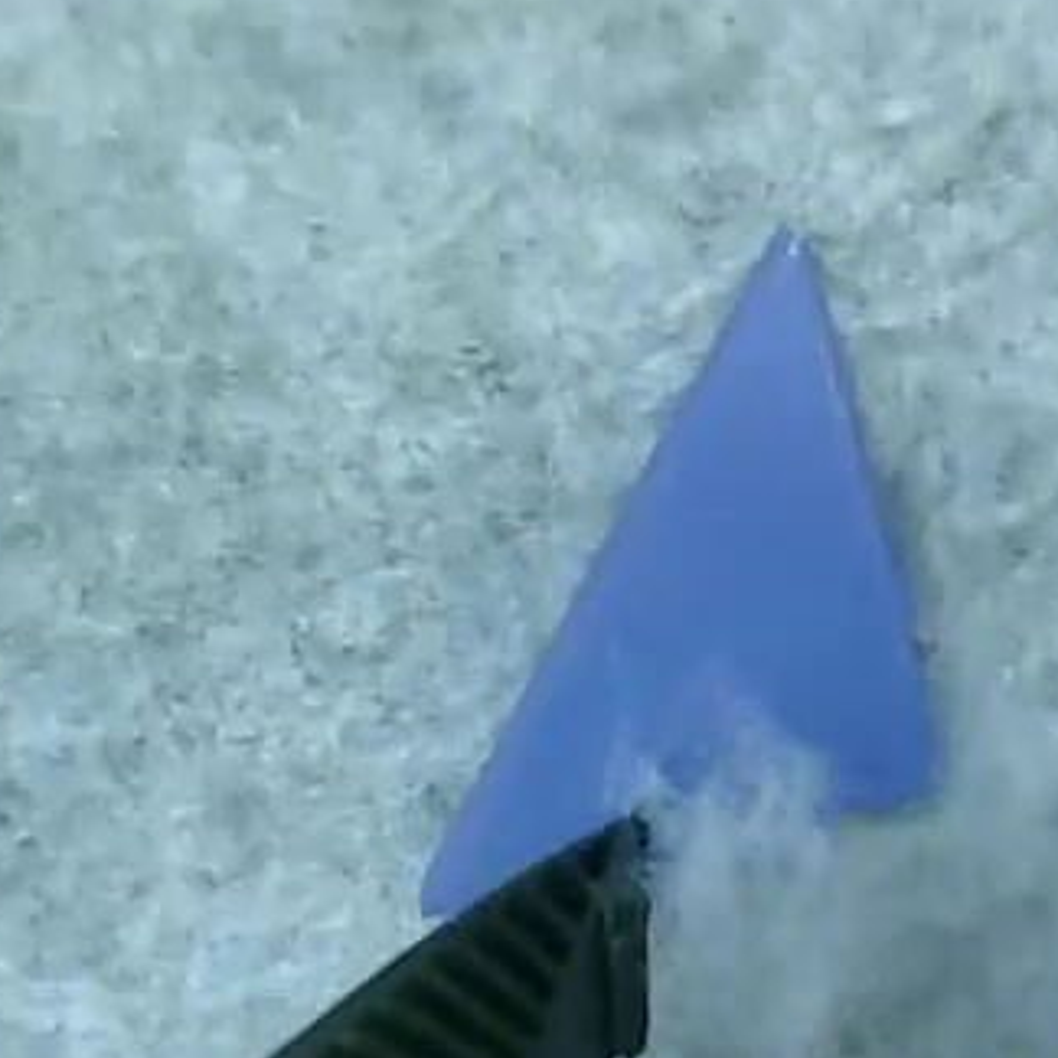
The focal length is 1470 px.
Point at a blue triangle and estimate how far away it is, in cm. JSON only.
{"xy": [733, 612], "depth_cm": 11.6}
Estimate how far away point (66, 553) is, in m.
0.119
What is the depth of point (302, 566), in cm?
12.0
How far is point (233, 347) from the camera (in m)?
0.111
